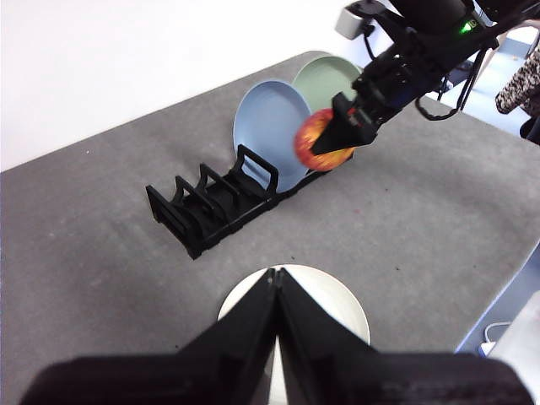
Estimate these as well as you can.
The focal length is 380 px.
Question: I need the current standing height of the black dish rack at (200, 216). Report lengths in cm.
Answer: ~7.2 cm

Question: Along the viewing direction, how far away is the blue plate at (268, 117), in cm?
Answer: ~70.2 cm

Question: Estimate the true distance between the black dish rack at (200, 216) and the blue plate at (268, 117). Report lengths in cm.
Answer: ~21.9 cm

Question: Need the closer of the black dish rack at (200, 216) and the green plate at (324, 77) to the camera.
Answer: the black dish rack

